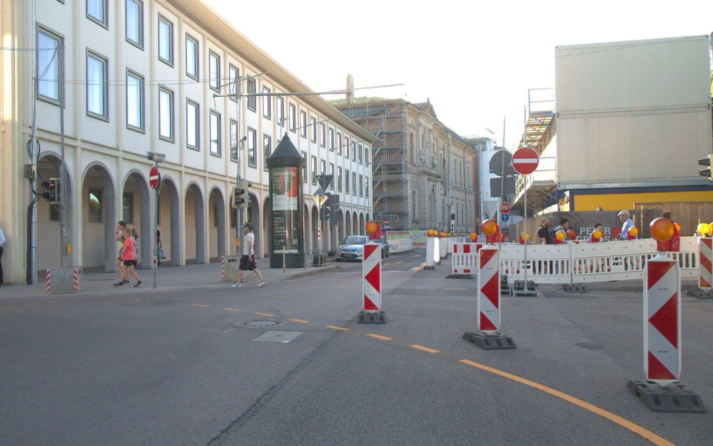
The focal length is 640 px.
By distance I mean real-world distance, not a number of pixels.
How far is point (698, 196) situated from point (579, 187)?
15.3 feet

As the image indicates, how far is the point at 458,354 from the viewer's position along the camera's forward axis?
7605 millimetres

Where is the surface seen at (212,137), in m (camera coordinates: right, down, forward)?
(-7.25, -4.09, 32.16)

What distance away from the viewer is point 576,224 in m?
20.6

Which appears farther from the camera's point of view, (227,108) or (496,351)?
(227,108)

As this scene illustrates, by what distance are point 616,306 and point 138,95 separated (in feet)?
66.7

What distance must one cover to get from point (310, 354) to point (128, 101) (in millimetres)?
19597

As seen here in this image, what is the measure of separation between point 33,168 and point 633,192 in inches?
800

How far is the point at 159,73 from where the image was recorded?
88.8 ft

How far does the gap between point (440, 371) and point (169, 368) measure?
117 inches

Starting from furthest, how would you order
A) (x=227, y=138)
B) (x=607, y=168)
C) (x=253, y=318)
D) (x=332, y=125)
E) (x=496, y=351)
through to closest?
(x=332, y=125) > (x=227, y=138) > (x=607, y=168) > (x=253, y=318) > (x=496, y=351)

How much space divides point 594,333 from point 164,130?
23.2 metres

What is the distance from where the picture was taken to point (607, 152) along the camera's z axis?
2667 centimetres

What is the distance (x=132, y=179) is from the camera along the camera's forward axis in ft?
95.4

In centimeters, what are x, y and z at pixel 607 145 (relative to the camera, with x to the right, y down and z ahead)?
(1043, -306, 2669)

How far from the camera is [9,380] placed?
654cm

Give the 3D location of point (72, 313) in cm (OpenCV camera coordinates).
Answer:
(-507, 154, 1142)

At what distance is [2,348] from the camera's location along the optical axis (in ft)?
26.8

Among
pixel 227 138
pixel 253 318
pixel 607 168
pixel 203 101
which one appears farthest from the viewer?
pixel 227 138

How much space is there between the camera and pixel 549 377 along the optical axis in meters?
6.48

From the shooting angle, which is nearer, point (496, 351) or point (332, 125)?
point (496, 351)

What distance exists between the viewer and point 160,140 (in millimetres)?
26983
